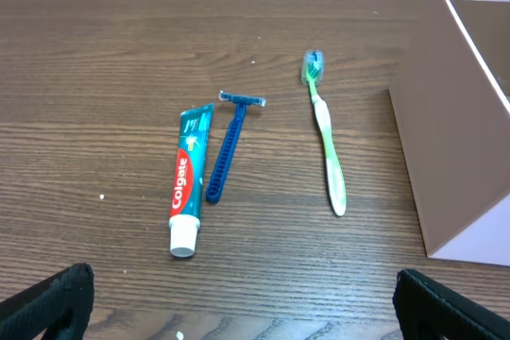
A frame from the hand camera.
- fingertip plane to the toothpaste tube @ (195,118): 0.190 m
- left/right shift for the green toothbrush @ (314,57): Right 0.068 m
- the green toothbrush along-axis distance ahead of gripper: 0.262 m
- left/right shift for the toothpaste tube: Left 0.044 m
